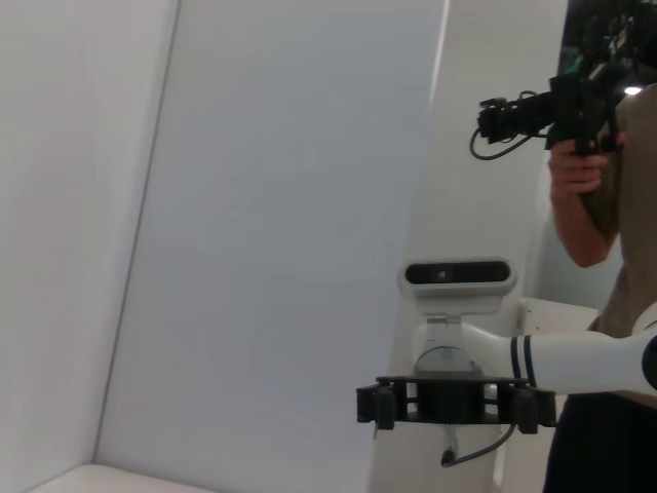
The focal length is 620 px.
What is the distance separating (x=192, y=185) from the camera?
88.1 centimetres

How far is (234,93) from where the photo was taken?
880 mm

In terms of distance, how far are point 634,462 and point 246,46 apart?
33.09 inches

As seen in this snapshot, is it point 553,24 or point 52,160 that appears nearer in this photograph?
point 52,160

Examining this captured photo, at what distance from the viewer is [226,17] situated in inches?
35.04

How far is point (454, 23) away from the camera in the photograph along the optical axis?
68.01 inches

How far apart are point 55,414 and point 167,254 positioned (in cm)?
24.8

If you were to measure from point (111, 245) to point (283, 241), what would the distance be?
230 millimetres

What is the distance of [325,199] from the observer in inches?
33.38

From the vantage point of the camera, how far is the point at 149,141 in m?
0.891

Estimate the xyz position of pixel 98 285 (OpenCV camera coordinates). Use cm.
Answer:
(-29.3, 4.7, 82.6)

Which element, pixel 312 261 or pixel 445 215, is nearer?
pixel 312 261

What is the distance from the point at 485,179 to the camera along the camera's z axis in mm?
1652

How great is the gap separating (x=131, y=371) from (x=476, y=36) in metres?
1.314

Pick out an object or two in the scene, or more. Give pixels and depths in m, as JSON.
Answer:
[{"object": "person", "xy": [606, 206], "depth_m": 0.960}]

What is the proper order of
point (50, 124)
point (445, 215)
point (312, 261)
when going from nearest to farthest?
point (50, 124)
point (312, 261)
point (445, 215)

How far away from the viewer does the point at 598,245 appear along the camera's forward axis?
0.956 meters

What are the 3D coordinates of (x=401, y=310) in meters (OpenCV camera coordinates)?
(0.108, 0.083, 0.839)
